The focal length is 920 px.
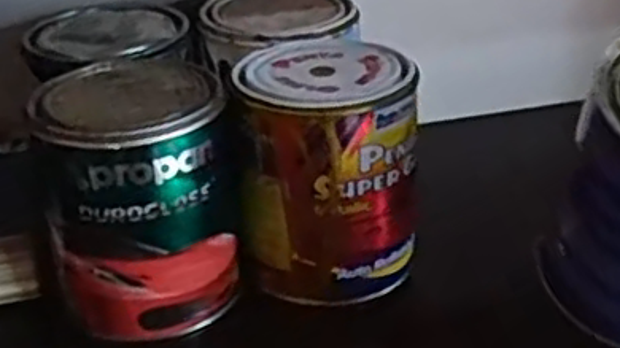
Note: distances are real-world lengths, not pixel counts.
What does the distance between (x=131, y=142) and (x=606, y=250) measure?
23.8 cm

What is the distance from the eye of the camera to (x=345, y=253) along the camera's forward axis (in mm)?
527

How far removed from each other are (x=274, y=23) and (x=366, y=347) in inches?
9.07

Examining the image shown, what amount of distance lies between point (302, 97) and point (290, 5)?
0.150 m

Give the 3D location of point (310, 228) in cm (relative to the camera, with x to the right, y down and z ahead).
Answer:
(0.0, 3.1, 51.9)

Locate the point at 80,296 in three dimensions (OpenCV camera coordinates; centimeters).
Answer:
(-12.9, 6.9, 51.9)

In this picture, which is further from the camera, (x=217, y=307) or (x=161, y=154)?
(x=217, y=307)

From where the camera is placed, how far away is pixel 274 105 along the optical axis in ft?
1.621

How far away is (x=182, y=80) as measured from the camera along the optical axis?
52.3 cm

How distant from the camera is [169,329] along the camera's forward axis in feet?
1.713

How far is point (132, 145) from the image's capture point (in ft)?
1.527

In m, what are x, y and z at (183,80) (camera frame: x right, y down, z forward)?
(-0.072, -0.053, 0.523)

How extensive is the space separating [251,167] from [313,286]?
7.9cm

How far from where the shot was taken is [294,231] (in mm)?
523

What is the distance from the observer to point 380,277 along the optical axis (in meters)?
0.539

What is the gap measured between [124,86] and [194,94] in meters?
0.042

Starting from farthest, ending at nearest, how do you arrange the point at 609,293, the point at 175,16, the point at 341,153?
the point at 175,16
the point at 341,153
the point at 609,293

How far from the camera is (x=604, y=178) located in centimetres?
41.2

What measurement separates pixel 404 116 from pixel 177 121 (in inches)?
4.98

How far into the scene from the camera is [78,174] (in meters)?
0.469

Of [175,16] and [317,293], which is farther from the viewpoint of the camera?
[175,16]

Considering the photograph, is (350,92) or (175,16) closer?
(350,92)

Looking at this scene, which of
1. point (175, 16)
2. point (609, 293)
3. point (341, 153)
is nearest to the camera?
point (609, 293)
